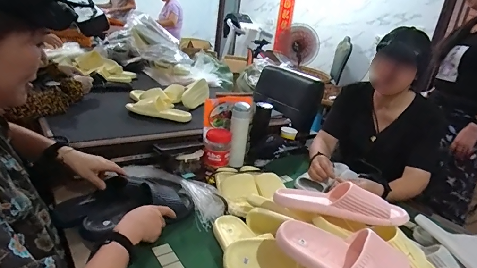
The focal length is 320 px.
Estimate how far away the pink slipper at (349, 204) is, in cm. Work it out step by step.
Opposite edges: (277, 189), (409, 217)
True span across the line of sight ≈ 28.6 cm
Span in the image = √((409 - 277)² + (217 - 189)²) = 135 px
Distance = focal length × true span / span in the image = 320 × 28.6 / 135 = 67.8 cm
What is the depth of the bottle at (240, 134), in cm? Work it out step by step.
Opposite edges: (242, 101), (236, 167)
True span across the line of sight ≈ 23.2 cm
Span in the image = √((242 - 236)² + (167 - 101)²) = 66 px
Distance = focal length × true span / span in the image = 320 × 23.2 / 66 = 112.5 cm
